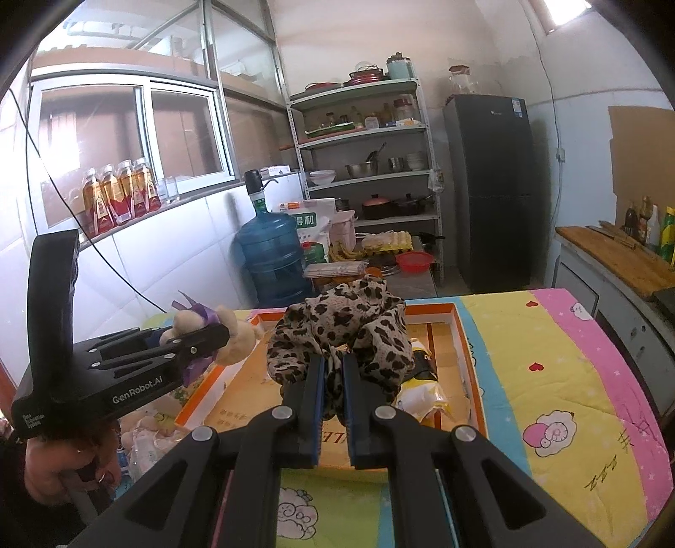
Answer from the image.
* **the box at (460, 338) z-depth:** 0.27 meters
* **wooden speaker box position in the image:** can't see any wooden speaker box
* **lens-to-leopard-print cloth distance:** 0.13 meters
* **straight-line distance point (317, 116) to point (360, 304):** 2.31 meters
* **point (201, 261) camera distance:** 0.85 meters
